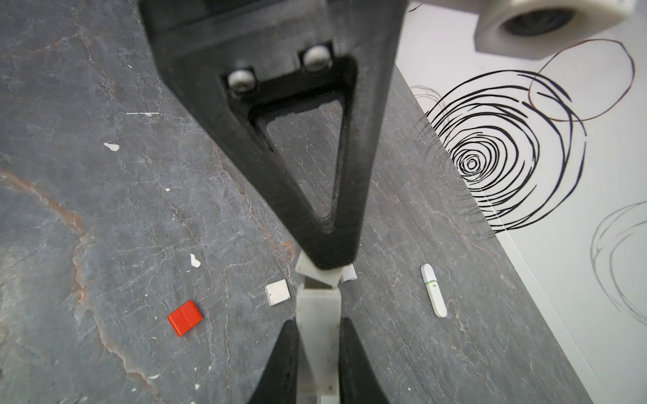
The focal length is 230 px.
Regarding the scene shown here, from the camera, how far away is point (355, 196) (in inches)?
2.94

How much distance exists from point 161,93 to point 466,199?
518 mm

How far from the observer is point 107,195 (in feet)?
0.580

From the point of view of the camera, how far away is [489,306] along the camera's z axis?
1.095 feet

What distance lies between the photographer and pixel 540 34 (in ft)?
0.258

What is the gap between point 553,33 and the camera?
77mm

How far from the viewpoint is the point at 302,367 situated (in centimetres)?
6.7

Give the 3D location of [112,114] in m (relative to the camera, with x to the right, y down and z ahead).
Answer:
(-0.186, -0.073, 0.205)

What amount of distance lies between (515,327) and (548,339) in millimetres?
89

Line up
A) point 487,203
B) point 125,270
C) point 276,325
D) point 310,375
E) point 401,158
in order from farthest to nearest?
1. point 487,203
2. point 401,158
3. point 276,325
4. point 125,270
5. point 310,375

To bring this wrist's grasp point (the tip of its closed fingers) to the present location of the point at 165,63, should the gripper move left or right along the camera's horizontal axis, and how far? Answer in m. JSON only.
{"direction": "left", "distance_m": 0.038}

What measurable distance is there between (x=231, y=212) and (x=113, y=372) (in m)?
0.125

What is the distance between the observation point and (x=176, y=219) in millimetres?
192

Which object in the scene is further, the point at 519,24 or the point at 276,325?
the point at 276,325

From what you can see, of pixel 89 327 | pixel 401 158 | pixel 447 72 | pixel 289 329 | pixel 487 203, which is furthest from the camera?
pixel 447 72

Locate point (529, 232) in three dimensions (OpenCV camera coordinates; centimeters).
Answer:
(41.1, 5.7, 43.7)

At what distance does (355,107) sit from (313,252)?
4.6 centimetres

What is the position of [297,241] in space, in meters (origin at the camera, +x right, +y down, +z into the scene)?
(-0.007, 0.013, 0.078)

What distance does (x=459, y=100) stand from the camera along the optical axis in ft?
1.711

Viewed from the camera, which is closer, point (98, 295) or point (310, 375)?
point (310, 375)

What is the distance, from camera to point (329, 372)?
0.214 ft

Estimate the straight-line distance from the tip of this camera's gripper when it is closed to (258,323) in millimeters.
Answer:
111

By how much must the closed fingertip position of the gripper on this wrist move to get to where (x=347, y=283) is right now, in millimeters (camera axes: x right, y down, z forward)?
(32, 31, 146)

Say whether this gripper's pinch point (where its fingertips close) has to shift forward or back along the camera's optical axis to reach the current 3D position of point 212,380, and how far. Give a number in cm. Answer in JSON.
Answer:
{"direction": "forward", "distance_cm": 6.2}

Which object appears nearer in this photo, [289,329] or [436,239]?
[289,329]

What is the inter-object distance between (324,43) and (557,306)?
599 millimetres

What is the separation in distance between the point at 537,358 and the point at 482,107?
434 mm
